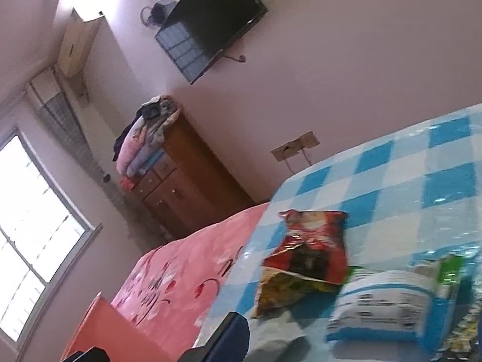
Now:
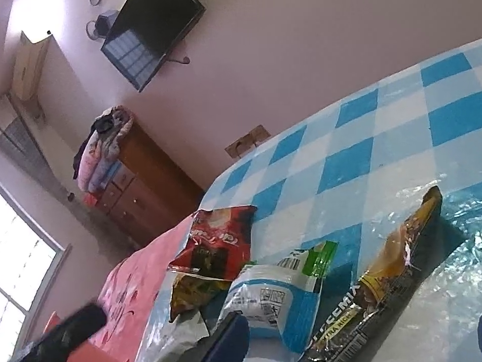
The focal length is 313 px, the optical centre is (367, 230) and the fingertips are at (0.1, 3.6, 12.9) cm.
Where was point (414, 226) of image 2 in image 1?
out of view
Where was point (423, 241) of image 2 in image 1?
out of view
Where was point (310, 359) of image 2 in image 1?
[451, 359]
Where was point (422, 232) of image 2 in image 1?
out of view
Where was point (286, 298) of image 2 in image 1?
[426, 303]
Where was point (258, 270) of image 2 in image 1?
[395, 275]
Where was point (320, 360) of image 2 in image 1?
[460, 360]
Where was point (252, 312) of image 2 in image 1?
[386, 314]
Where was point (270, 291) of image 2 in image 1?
[411, 296]
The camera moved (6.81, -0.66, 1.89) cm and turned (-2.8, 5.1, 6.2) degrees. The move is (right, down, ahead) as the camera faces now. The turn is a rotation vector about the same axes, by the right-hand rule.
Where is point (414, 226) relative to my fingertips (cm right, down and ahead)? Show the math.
Same point in image 1: out of view, so can't triangulate
Depth by eye ≈ 16.7 cm
Right of the camera = (x - centre x) · depth / focal length = (414 - 367) · 16.7 / 313 = 2.5 cm
Down from the camera = (y - centre y) · depth / focal length = (226 - 230) · 16.7 / 313 = -0.2 cm
Offset = (right, down, depth) - fingertips = (2.5, -0.2, 16.7) - (0.1, 3.6, 12.9) = (2.4, -3.8, 3.8) cm
Would the fingertips close on that exact spot? no
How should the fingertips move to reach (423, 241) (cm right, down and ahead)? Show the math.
Same point in image 1: out of view, so can't triangulate
Depth by eye ≈ 16.7 cm
Right of the camera = (x - centre x) · depth / focal length = (423 - 367) · 16.7 / 313 = 3.0 cm
Down from the camera = (y - centre y) · depth / focal length = (241 - 230) · 16.7 / 313 = 0.6 cm
Offset = (right, down, depth) - fingertips = (3.0, 0.6, 16.7) - (0.1, 3.6, 12.9) = (2.9, -3.0, 3.8) cm
Would the fingertips close on that exact spot? no
